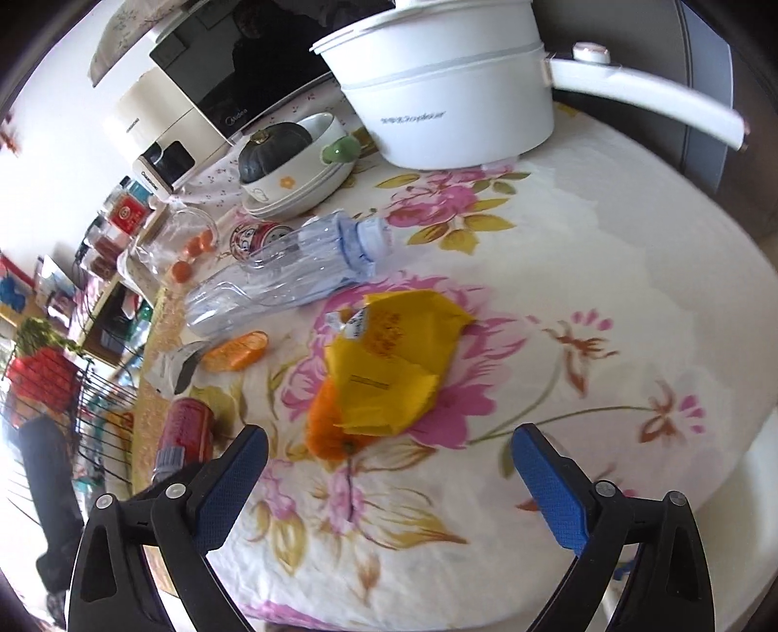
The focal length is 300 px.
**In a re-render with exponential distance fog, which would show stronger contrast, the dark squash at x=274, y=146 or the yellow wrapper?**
the yellow wrapper

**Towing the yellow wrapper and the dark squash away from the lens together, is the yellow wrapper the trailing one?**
yes

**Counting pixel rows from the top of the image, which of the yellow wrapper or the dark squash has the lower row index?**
the dark squash

